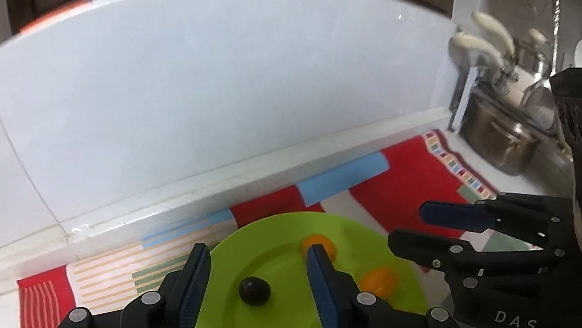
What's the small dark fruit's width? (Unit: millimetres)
The small dark fruit has a width of 28 millimetres.

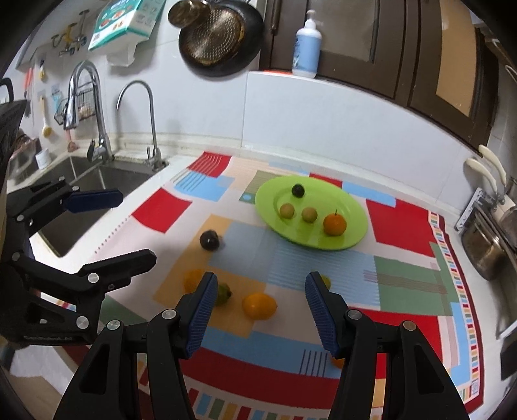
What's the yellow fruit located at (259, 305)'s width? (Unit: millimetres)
The yellow fruit located at (259, 305) has a width of 38 millimetres.

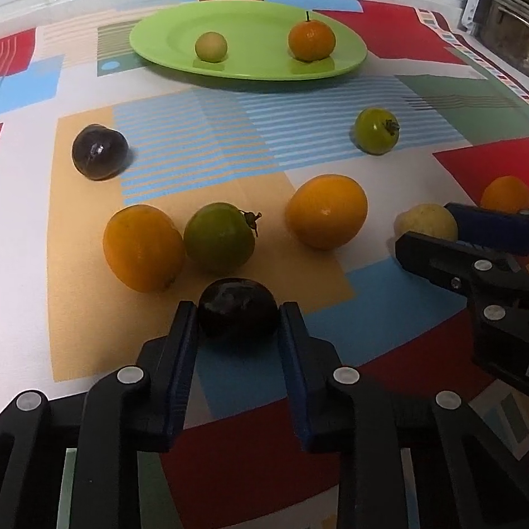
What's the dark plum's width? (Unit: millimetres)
The dark plum has a width of 26 millimetres.

